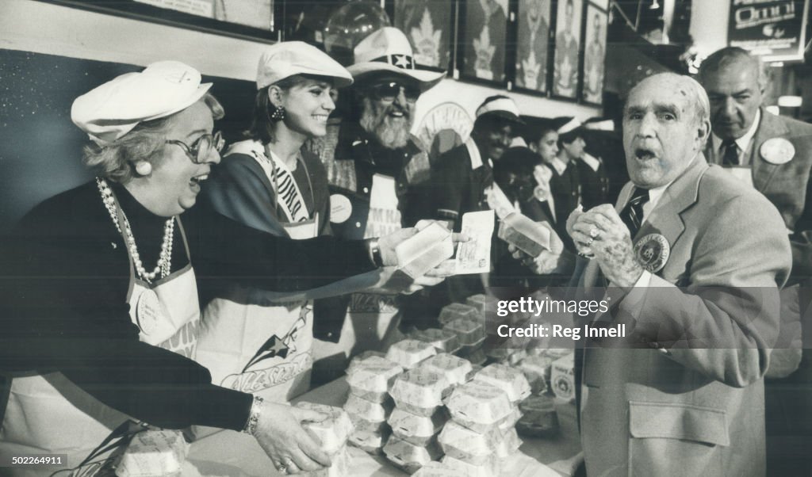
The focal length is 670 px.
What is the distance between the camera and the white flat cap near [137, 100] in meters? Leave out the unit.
1.40
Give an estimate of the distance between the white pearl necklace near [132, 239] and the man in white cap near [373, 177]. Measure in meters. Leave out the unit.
0.59
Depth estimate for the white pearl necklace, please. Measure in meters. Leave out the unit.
1.45
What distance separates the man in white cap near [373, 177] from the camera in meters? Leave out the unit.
1.69
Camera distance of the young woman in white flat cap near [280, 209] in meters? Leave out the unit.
1.61
